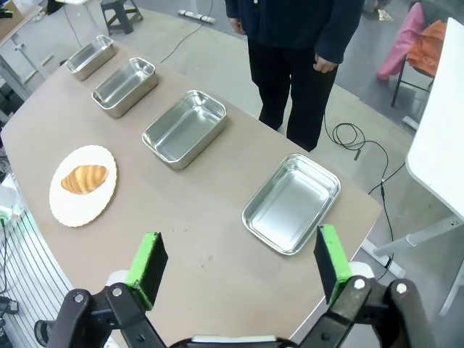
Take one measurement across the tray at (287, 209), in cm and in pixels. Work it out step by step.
True span ≈ 18.5 cm
Edges: (264, 241), (319, 165)
Span in the image = √((319 − 264)² + (241 − 165)²) = 94 px
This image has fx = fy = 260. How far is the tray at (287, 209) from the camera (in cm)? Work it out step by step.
Distance from the camera = focal length × true span / span in the image = 260 × 18.5 / 94 = 51.2 cm
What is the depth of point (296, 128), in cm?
129.5
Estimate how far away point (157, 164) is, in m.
0.60
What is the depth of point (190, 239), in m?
0.52
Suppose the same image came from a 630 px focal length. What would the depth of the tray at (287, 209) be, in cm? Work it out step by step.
Distance from the camera = focal length × true span / span in the image = 630 × 18.5 / 94 = 124.0 cm
